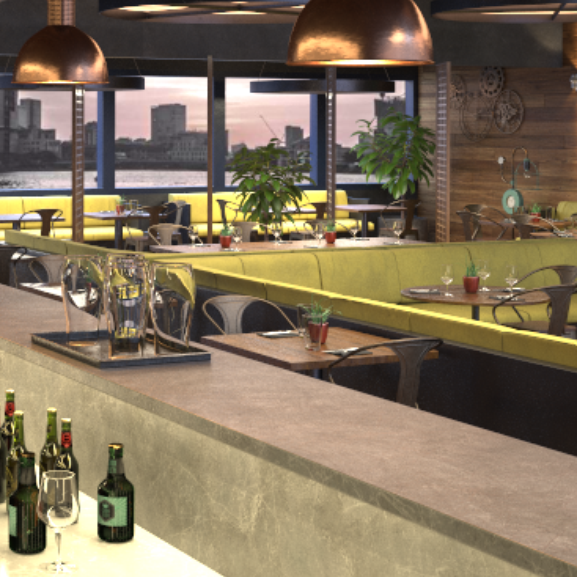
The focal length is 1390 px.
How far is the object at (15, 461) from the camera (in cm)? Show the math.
Opposite edges: (20, 411), (12, 503)
Physical size ≈ 23.4 cm
Size in the image = √((20 - 12)² + (503 - 411)²) = 92 px
Depth = focal length · physical size / size in the image = 1390 · 23.4 / 92 = 353.5 cm
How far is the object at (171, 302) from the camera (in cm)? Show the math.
Opposite edges: (181, 265), (181, 348)
Physical size ≈ 18.6 cm
Size in the image = 348 - 265 = 83 px
Depth = focal length · physical size / size in the image = 1390 · 18.6 / 83 = 311.5 cm
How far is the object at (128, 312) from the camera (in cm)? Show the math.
Opposite edges: (125, 255), (125, 353)
Physical size ≈ 21.8 cm
Size in the image = 353 - 255 = 98 px
Depth = focal length · physical size / size in the image = 1390 · 21.8 / 98 = 309.2 cm
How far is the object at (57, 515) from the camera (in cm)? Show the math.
Opposite edges: (59, 469), (59, 574)
Physical size ≈ 23.1 cm
Size in the image = 574 - 469 = 105 px
Depth = focal length · physical size / size in the image = 1390 · 23.1 / 105 = 305.8 cm
